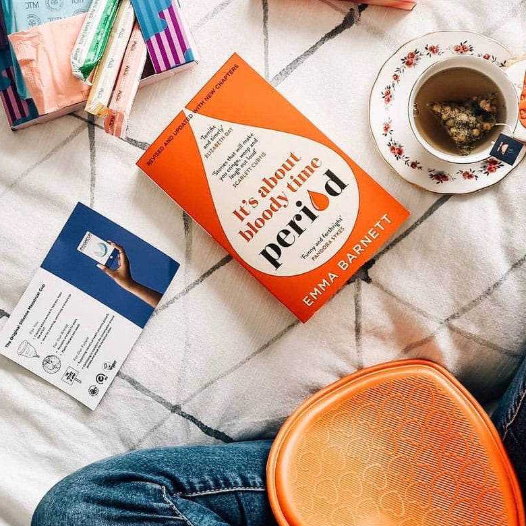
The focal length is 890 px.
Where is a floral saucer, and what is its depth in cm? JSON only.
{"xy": [399, 123], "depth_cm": 71.2}
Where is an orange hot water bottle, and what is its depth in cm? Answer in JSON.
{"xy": [400, 483], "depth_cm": 71.7}
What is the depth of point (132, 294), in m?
0.738
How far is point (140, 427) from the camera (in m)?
0.751
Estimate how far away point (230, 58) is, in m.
0.725
